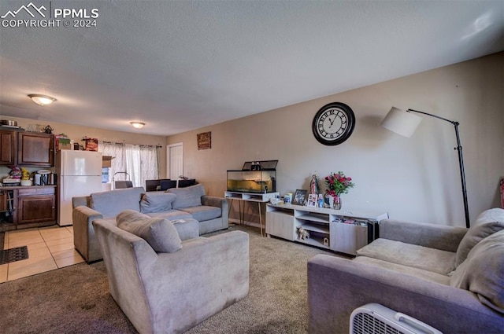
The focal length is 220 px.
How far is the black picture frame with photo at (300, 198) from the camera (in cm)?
353.4
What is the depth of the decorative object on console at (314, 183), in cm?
337.1
